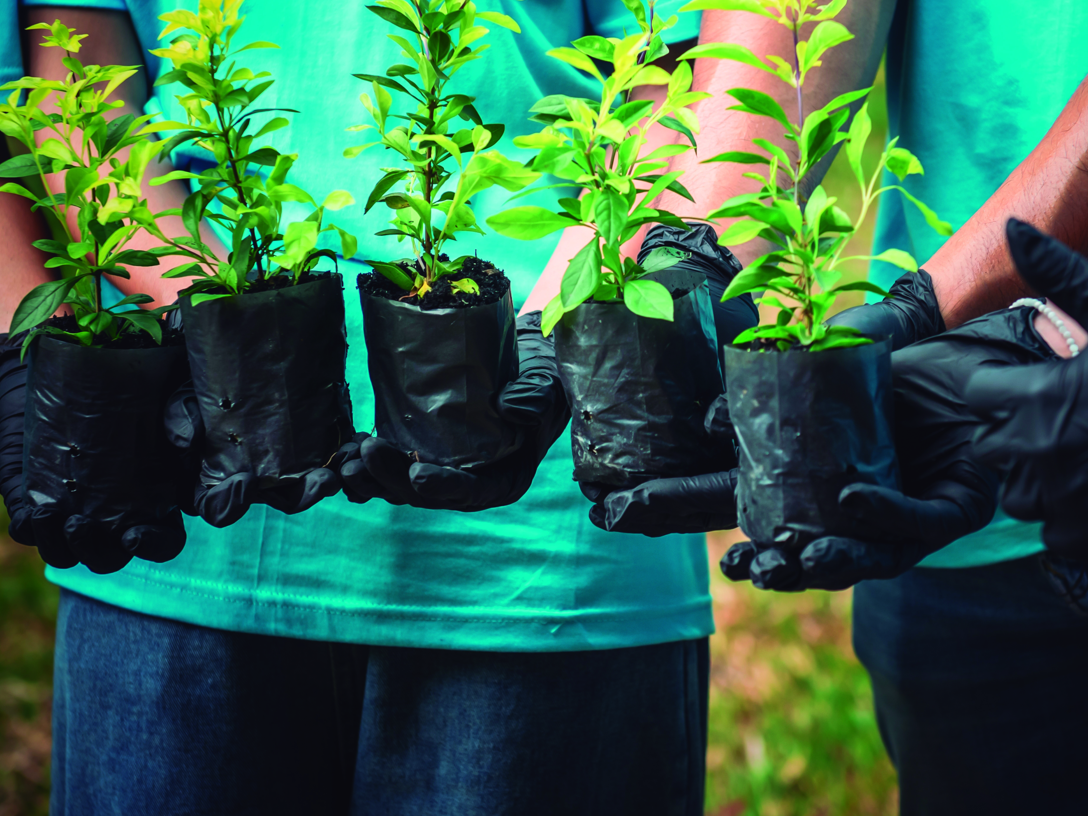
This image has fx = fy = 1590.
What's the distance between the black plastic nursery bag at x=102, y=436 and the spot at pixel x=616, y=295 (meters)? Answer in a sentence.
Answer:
The straight-line distance between the black plastic nursery bag at x=102, y=436 and the spot at pixel x=616, y=295 is 0.305 meters.
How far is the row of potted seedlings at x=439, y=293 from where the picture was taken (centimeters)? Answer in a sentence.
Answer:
Relative to the camera, the row of potted seedlings at x=439, y=293 sits at a depth of 88.0 centimeters.
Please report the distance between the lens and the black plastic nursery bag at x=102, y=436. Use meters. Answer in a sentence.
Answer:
The black plastic nursery bag at x=102, y=436 has a depth from the camera of 0.891 meters.
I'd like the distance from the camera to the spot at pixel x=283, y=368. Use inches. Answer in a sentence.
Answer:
The camera sees the spot at pixel x=283, y=368 at a depth of 34.5 inches.
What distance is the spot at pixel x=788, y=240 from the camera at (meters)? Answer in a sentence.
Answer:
From the lens, the spot at pixel x=788, y=240 is about 0.798 meters away.
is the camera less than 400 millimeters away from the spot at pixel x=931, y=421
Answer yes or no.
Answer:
no
